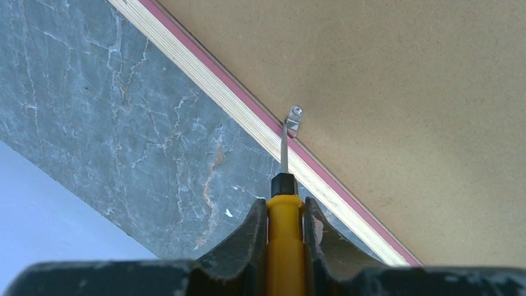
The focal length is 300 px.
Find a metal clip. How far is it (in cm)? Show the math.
Location: (296, 113)
Endpoints: (288, 135), (298, 106)
Apparent size = √((298 − 288)² + (135 − 106)²) = 31 px
True size ≈ 1.9 cm
Depth = focal length × true size / apparent size = 300 × 1.9 / 31 = 18.4 cm
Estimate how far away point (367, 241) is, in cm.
21.2
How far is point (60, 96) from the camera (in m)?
0.256
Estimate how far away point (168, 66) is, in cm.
19.9
